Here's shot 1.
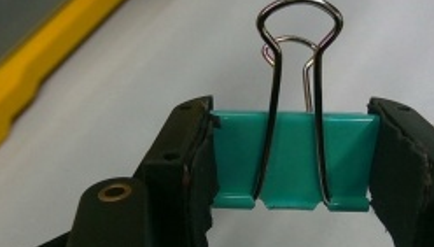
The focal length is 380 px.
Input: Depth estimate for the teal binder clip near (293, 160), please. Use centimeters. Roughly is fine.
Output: 9
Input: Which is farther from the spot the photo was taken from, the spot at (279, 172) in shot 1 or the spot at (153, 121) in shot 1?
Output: spot at (153, 121) in shot 1
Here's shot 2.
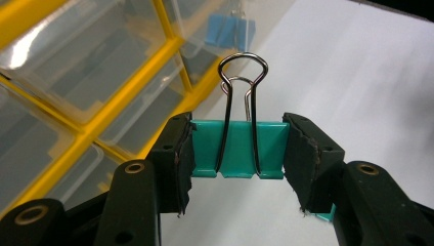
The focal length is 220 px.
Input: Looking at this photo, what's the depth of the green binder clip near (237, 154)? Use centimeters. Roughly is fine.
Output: 9
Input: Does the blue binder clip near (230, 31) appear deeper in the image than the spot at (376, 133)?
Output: no
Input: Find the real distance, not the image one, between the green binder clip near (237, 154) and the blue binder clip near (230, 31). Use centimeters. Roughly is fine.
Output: 14
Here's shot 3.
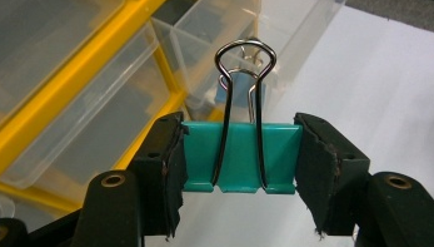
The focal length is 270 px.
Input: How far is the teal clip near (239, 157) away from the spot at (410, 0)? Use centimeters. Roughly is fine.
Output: 141
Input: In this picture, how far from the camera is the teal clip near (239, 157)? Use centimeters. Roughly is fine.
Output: 10
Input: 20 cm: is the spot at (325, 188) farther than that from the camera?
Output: no
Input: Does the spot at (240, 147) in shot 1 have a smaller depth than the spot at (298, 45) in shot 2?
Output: yes
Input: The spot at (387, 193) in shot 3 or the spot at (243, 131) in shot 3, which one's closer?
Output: spot at (387, 193) in shot 3
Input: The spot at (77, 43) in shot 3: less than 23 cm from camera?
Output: yes
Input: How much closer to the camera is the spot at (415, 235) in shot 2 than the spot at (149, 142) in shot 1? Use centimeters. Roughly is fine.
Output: 16
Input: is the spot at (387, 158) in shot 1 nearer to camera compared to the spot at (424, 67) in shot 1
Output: yes
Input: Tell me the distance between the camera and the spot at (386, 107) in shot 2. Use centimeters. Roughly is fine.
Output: 29
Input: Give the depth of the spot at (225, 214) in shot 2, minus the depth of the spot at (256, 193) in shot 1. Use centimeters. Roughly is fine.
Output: 16
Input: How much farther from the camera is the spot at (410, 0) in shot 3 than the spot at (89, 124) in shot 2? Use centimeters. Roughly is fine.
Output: 95
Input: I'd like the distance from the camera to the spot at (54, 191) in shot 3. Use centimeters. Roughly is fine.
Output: 17
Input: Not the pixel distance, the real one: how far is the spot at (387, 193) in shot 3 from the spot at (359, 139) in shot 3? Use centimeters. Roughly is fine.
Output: 29
